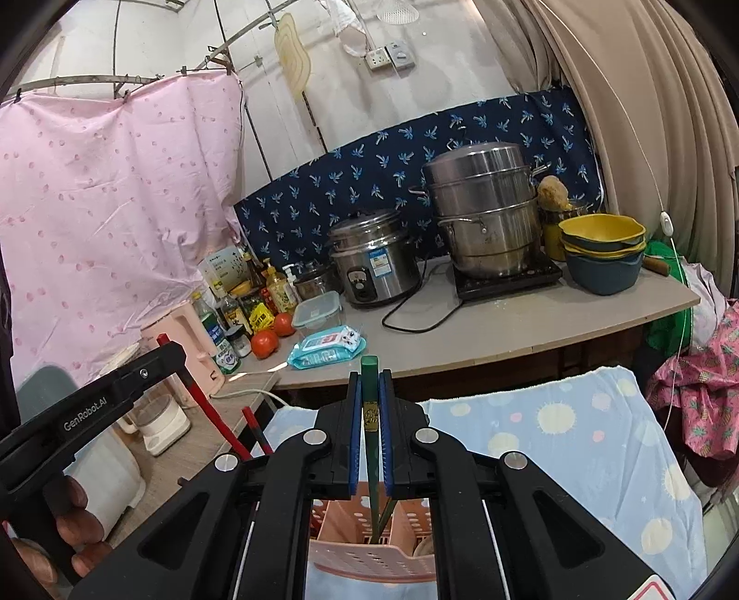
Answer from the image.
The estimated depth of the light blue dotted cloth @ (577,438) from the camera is 11.4 in.
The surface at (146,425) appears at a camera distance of 18.5 in.
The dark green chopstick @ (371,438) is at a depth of 4.6 in.
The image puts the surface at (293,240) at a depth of 45.3 in.
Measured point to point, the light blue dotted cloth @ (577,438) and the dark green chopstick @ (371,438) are 14.0 in apart.
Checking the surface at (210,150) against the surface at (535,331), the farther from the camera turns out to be the surface at (210,150).
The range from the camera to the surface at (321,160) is 37.3 in.
